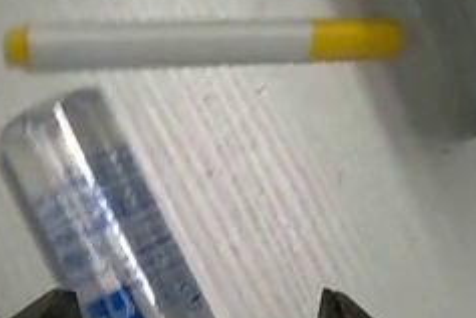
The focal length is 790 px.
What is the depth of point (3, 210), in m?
0.237
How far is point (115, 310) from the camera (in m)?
0.229
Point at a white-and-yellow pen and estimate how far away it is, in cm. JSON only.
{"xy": [209, 41], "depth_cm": 24.7}
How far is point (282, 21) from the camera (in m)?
0.252
